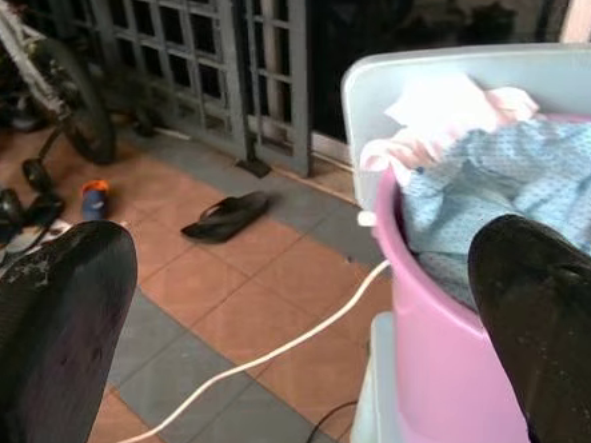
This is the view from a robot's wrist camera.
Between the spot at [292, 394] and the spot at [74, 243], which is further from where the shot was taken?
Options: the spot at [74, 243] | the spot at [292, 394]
the spot at [292, 394]

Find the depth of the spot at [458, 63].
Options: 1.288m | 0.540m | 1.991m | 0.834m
0.540m

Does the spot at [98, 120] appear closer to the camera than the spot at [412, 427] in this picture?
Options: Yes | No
No

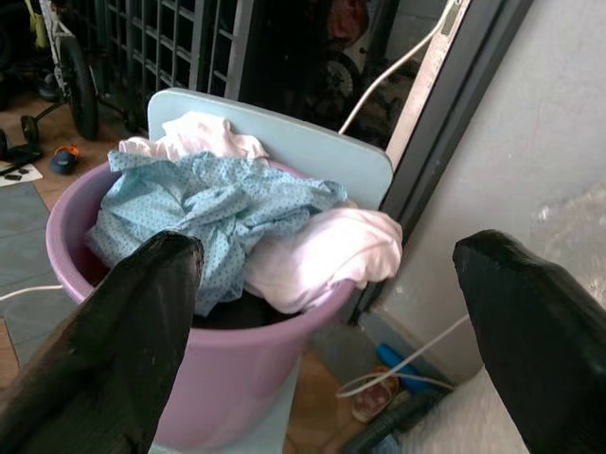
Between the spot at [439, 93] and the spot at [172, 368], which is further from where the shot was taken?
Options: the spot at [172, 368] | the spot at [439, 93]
the spot at [439, 93]

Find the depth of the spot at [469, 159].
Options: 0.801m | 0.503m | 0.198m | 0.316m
0.801m

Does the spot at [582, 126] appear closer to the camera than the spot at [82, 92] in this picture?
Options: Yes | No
Yes

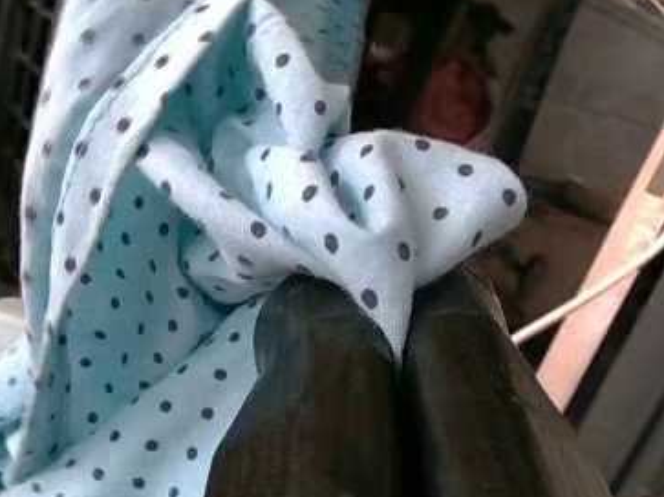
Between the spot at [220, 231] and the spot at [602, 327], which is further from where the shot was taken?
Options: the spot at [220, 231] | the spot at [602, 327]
the spot at [602, 327]

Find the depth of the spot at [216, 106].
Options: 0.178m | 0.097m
0.097m

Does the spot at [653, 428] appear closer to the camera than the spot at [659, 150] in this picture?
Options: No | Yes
Yes

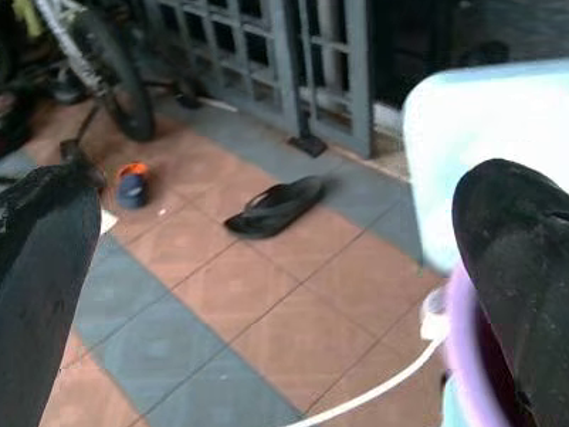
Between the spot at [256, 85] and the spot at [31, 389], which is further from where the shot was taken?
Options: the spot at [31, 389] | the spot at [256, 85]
the spot at [256, 85]

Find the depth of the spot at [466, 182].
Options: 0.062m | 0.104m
0.104m

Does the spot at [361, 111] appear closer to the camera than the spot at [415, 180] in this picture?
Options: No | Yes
No

